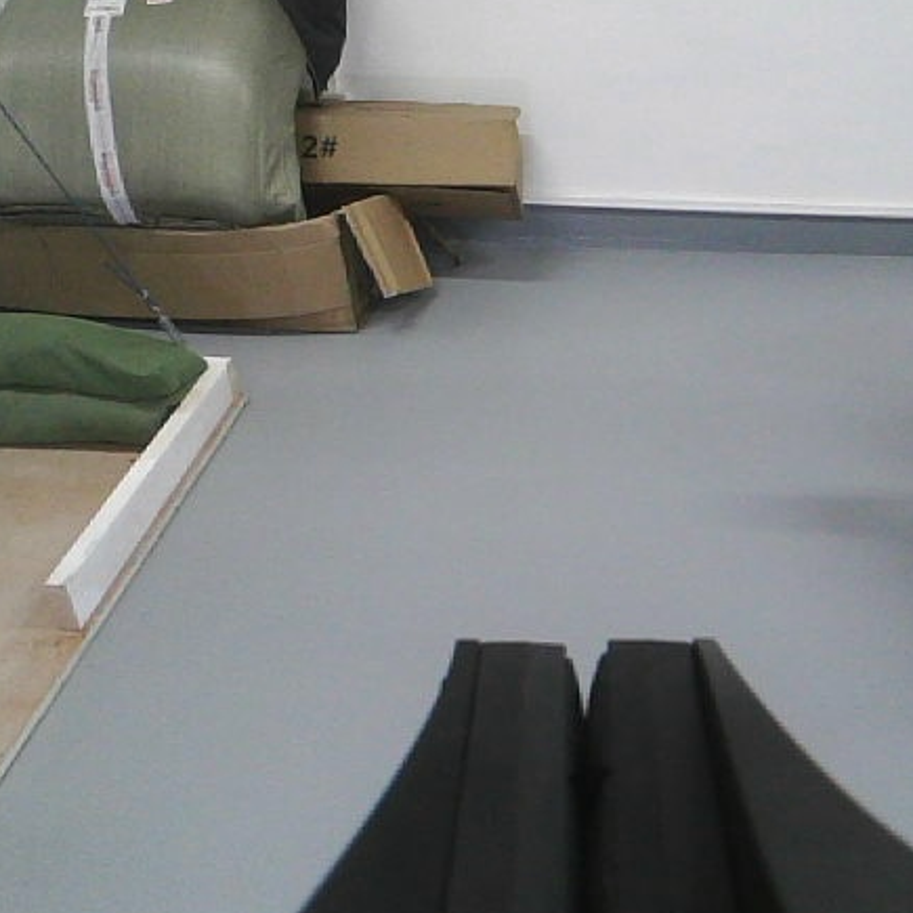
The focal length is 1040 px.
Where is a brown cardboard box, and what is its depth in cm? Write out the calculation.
Position in the image: (448, 158)
Endpoints: (408, 210), (411, 103)
Size in the image = √((411 − 408)² + (210 − 103)²) = 107 px
True size ≈ 24.1 cm
Depth = focal length × true size / size in the image = 1040 × 24.1 / 107 = 234.2 cm
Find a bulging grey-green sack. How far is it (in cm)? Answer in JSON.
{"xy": [204, 55], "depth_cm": 203.1}
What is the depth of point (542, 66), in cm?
248.3
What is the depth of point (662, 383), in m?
2.093
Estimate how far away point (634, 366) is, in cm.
215.3
